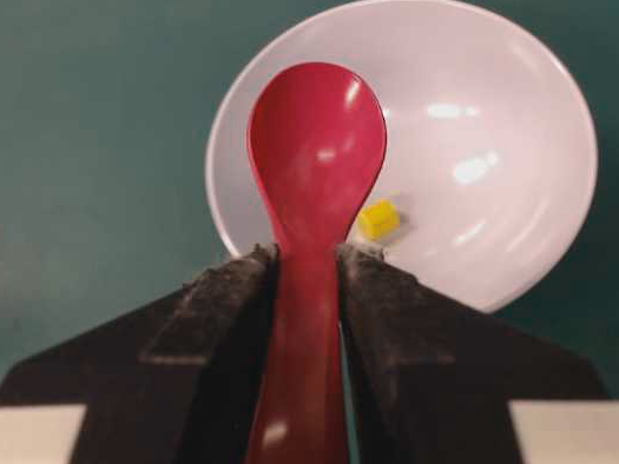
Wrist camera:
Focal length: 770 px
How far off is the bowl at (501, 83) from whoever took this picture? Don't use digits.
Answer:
Thirty-three centimetres.
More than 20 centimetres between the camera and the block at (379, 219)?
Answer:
Yes.
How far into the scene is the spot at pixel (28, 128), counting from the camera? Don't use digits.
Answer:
Forty-one centimetres.
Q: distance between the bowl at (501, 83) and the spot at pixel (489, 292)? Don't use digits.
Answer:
Ten centimetres.
